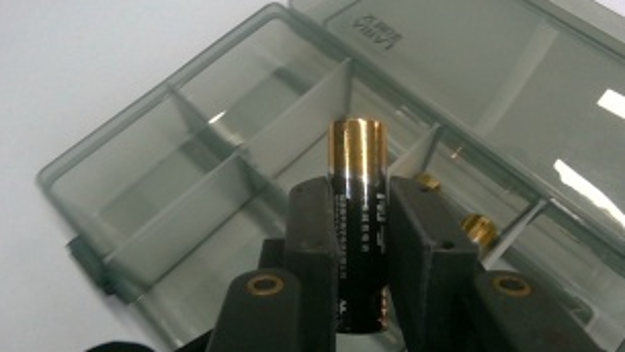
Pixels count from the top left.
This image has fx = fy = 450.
- What's the distance from my viewpoint to point (621, 162), in inches?
- The depth is 8.1 in.
- Would you say the battery at (357, 228) is behind point (7, 250), depth-wise, from the camera's view? Write 1 for yes and 0 for no.
- 0
- What's the range from the camera to point (513, 23), in inches?
- It's 9.8 in away.
- What depth would a depth sensor at the camera report for the open grey box at (304, 119), in inches?
- That's 7.7 in.
